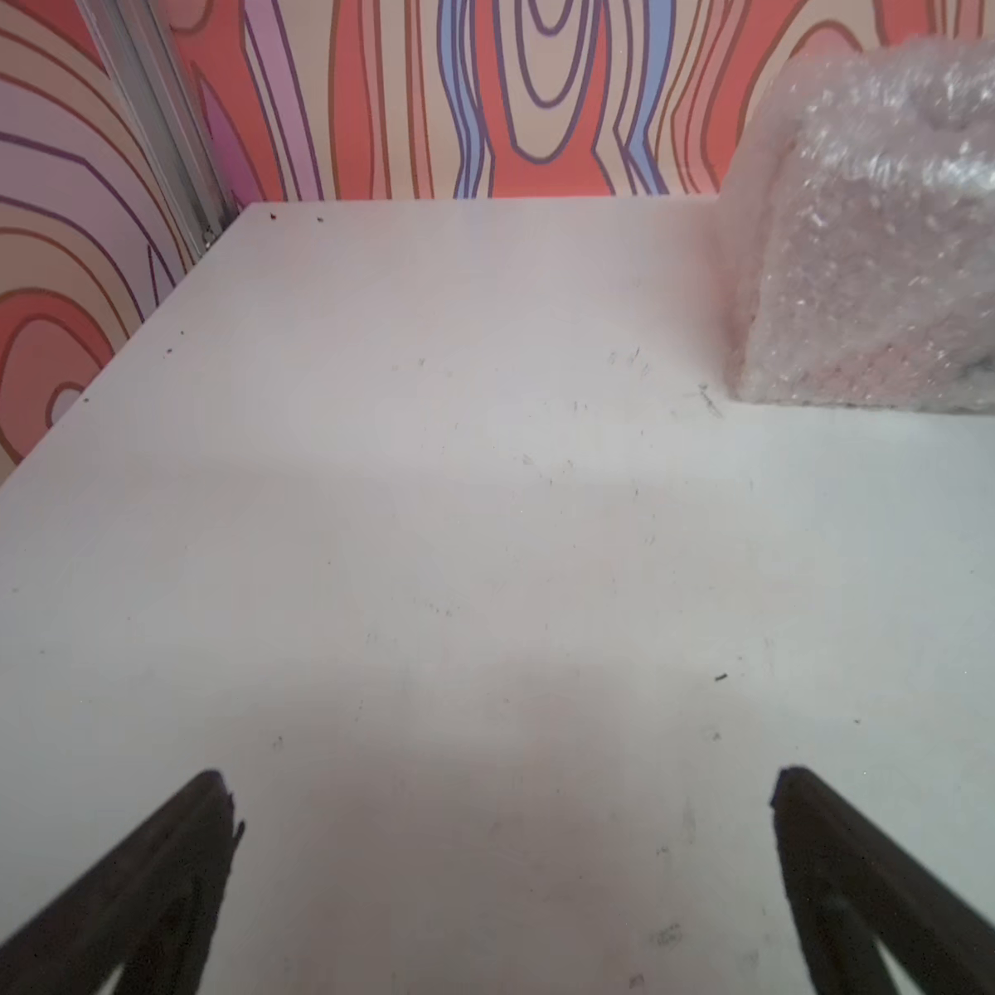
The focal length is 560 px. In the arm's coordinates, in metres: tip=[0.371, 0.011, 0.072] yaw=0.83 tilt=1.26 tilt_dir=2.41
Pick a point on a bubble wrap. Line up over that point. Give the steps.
Bubble wrap: at (991, 240)
Where the gripper would land: (506, 890)
Offset right in the image ~ 0.149 m
Offset up in the image ~ 0.135 m
Image right, in the arm's axes = (cos(yaw), sin(yaw)) = (cos(0.83), sin(0.83)) = (0.675, 0.738)
Image up, in the arm's axes = (-sin(yaw), cos(yaw)) = (-0.738, 0.675)
Move = offset right * image right + offset up * image up = 0.149 * (0.675, 0.738) + 0.135 * (-0.738, 0.675) = (0.001, 0.201) m
Target = tip + move = (0.371, 0.011) + (0.001, 0.201) = (0.372, 0.212) m
Length of the move = sqrt(0.001**2 + 0.201**2) = 0.201 m
Lined up before moving (within 0.02 m)? 0.201 >= 0.02, so no
